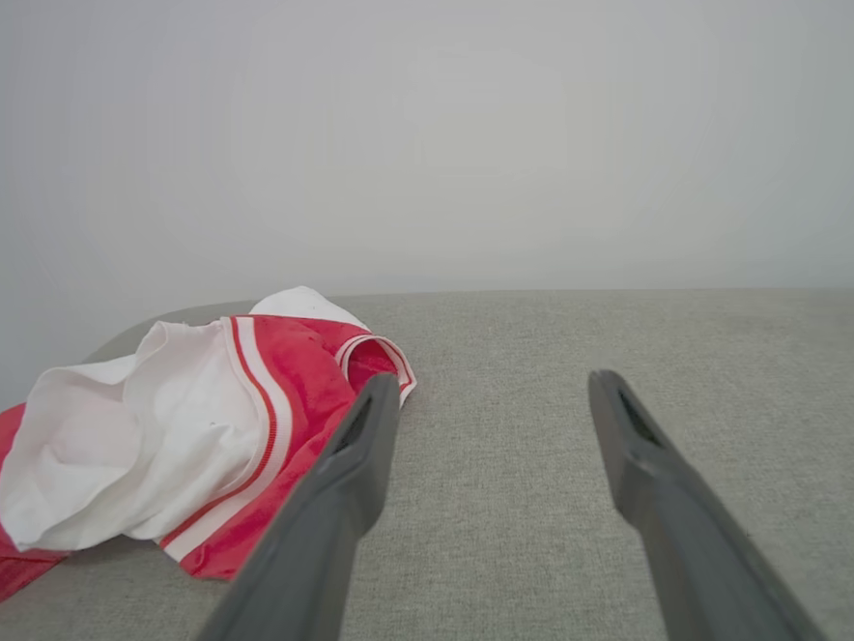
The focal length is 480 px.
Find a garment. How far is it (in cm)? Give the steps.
Pixel: (162, 447)
Edges: (115, 360), (210, 576)
Size in the image = √((210 - 115)² + (576 - 360)²) = 236 px
Actual size ≈ 11.8 cm
Distance = focal length · actual size / size in the image = 480 · 11.8 / 236 = 24.0 cm
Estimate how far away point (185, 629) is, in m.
0.20
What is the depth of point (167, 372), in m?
0.24
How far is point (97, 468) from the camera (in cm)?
21.4
